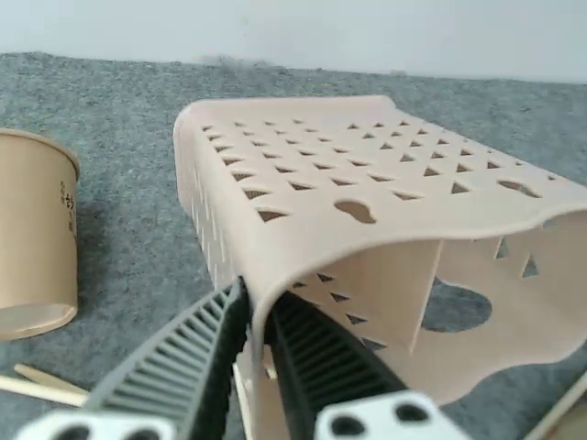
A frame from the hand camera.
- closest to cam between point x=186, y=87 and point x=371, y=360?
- point x=371, y=360
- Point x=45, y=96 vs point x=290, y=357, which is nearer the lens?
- point x=290, y=357
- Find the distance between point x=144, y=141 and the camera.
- 27.5 centimetres
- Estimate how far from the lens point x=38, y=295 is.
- 18.4 centimetres
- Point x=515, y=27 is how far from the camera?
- 34.4 centimetres
